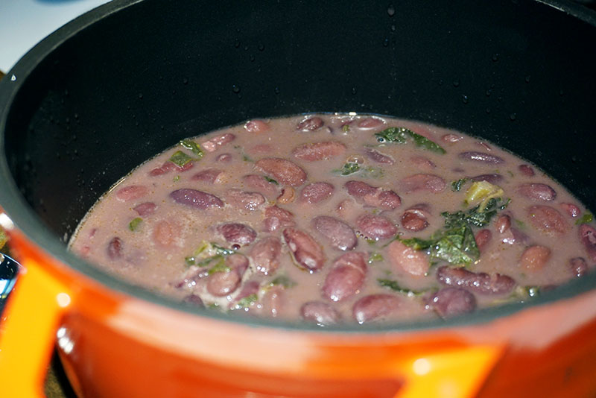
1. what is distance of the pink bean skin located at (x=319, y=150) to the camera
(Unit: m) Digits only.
0.362
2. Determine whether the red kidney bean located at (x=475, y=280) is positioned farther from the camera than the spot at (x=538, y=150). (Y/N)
N.
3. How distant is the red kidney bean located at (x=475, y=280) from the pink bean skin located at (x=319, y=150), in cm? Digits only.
7.8
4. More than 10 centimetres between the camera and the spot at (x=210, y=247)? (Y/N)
Y.
